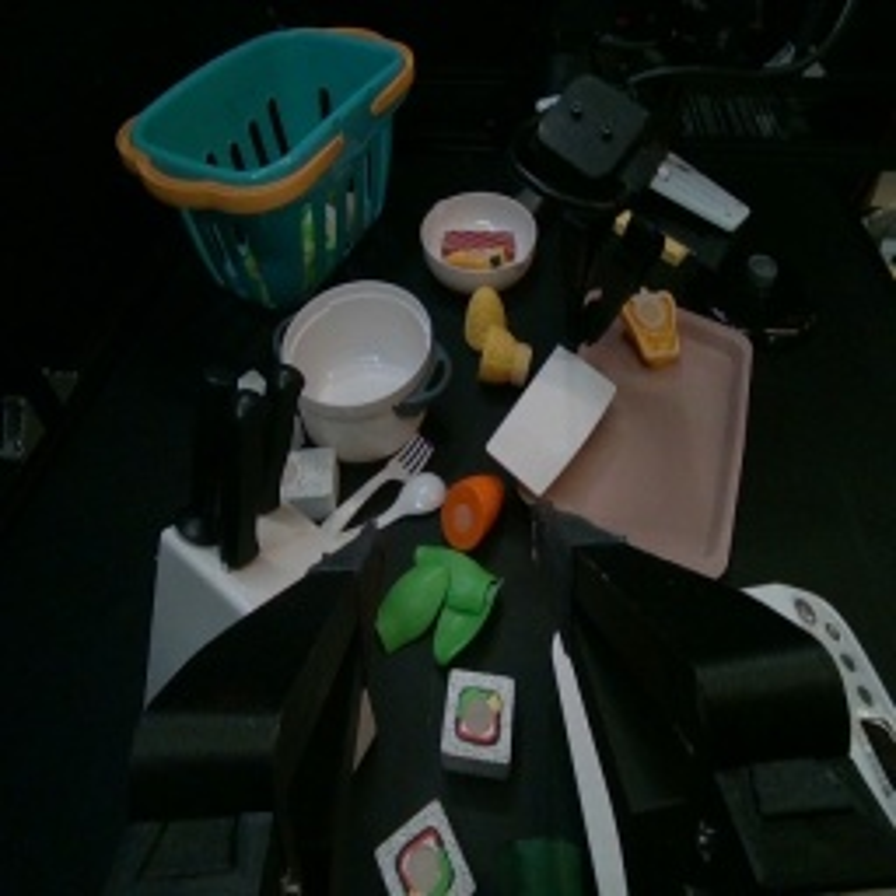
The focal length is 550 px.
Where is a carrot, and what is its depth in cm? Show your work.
Location: (467, 512)
Endpoints: (442, 512), (498, 512)
Apparent size = 498 - 442 = 56 px
Actual size ≈ 4.1 cm
Distance = focal length * actual size / apparent size = 550 * 4.1 / 56 = 40.3 cm
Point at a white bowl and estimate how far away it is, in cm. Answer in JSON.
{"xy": [365, 344], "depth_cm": 50.8}
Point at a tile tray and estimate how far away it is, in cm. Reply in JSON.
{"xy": [673, 456], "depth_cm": 44.7}
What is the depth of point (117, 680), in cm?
37.7
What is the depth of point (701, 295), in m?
0.54
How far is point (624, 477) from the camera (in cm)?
43.9
